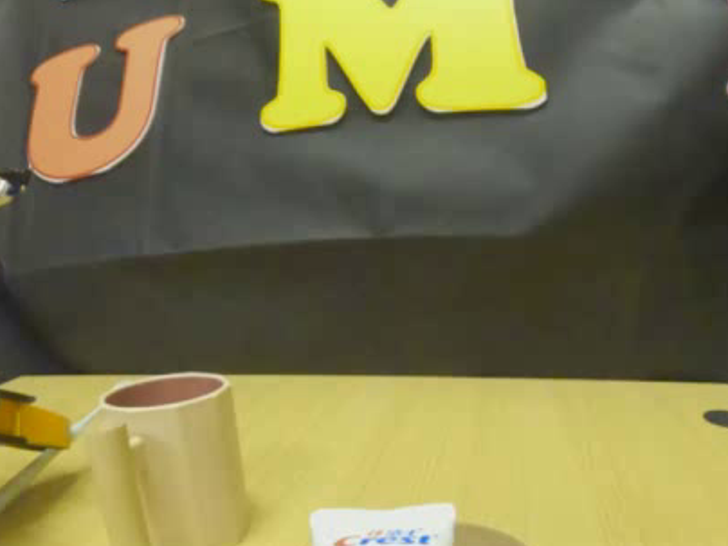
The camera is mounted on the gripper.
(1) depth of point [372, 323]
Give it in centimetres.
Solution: 68.1 centimetres.
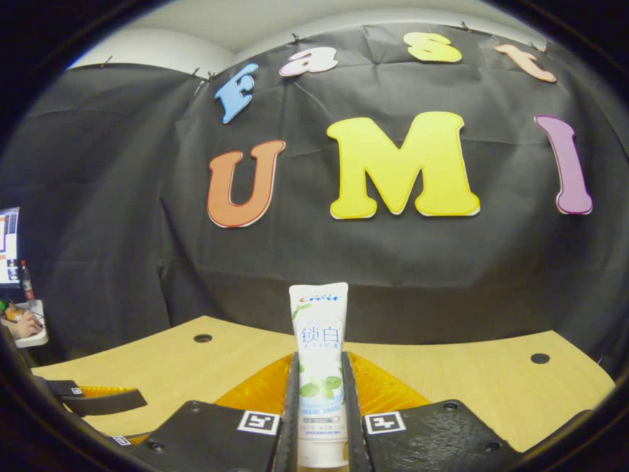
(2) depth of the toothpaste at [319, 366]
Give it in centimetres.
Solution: 10.9 centimetres.
